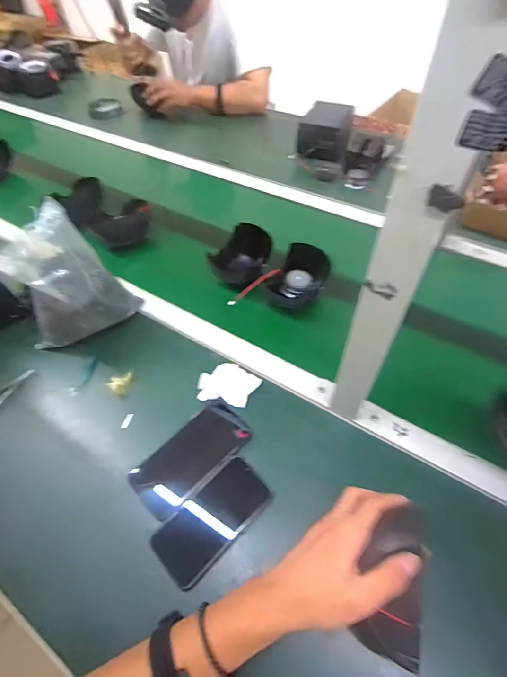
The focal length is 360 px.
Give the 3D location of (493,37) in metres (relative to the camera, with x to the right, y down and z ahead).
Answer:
(0.115, -0.144, 0.170)

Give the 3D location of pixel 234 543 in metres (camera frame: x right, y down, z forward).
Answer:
(-0.022, 0.239, 0.416)

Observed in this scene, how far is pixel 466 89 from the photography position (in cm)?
18.9

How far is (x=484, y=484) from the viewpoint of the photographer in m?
0.443

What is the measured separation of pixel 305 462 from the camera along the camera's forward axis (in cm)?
51.7

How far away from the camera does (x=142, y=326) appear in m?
0.611

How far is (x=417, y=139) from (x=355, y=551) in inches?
13.29

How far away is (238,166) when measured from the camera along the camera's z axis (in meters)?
1.278

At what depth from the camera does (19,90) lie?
1373 millimetres

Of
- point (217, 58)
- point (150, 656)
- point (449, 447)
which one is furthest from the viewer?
point (217, 58)

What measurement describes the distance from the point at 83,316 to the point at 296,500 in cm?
42.5

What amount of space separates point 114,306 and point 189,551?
0.379m

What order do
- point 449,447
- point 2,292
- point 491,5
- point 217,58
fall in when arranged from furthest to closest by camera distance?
point 217,58, point 2,292, point 449,447, point 491,5

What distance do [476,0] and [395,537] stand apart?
0.385 metres

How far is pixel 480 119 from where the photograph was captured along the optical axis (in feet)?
0.640

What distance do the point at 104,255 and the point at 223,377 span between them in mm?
416

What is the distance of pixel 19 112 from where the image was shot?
1315mm

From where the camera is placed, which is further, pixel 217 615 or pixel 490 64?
pixel 217 615

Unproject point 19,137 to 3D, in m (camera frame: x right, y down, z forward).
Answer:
(-0.946, -0.811, 1.434)

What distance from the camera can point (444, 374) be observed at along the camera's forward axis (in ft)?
2.349

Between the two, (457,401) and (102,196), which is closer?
(457,401)

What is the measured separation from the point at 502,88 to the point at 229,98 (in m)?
1.161
